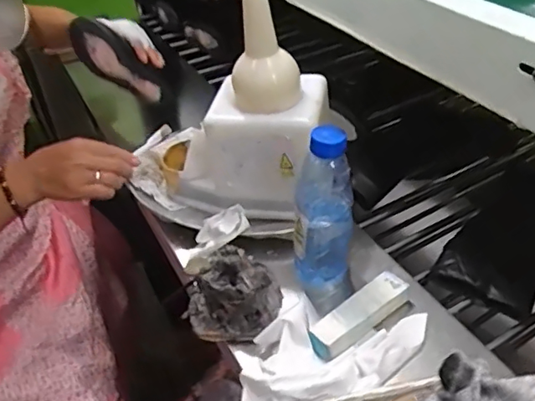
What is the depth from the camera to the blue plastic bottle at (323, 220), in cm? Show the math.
Edge pixels: (323, 124), (323, 316)
Real size across the line of sight ~ 23.0 cm
Size in the image = 316 - 124 = 192 px
Focal length ~ 540 px
Distance from the camera = focal length * real size / size in the image = 540 * 23.0 / 192 = 64.7 cm
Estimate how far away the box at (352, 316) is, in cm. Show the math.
Edge pixels: (313, 349), (404, 281)
Real size across the line of sight ~ 13.1 cm
Size in the image = sqrt((404 - 313)**2 + (349 - 281)**2) = 114 px
Distance from the camera = focal length * real size / size in the image = 540 * 13.1 / 114 = 62.1 cm
